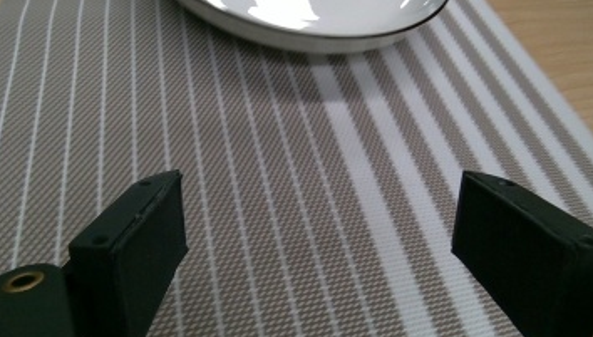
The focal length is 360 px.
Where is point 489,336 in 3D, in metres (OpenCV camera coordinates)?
(0.071, 0.061, 0.133)

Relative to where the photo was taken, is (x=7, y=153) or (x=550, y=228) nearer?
(x=550, y=228)

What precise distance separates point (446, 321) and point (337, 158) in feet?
0.254

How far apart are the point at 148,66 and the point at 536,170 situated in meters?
0.199

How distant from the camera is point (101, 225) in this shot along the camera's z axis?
0.067 meters

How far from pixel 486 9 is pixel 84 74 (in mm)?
261

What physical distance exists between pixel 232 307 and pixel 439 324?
7.5 centimetres

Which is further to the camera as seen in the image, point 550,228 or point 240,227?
point 240,227

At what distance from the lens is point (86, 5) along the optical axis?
0.189 meters

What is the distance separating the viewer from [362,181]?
0.526 ft

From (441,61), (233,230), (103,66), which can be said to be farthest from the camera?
(441,61)

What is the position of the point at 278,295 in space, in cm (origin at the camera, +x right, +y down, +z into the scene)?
(-0.6, 4.5, 12.8)

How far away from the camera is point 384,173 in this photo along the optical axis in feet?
0.541

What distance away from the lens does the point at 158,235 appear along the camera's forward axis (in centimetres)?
7.8

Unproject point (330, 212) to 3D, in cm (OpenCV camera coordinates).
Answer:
(1.4, 1.8, 15.0)

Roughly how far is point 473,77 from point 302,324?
0.565ft

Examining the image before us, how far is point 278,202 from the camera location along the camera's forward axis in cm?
14.8

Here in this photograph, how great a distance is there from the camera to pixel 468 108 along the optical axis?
19.9cm

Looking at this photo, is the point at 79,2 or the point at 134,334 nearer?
the point at 134,334

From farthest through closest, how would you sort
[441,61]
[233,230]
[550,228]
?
[441,61] → [233,230] → [550,228]

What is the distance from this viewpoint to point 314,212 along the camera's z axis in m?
0.148

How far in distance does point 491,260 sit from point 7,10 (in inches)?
9.17

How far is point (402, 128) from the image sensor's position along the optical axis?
0.597 feet
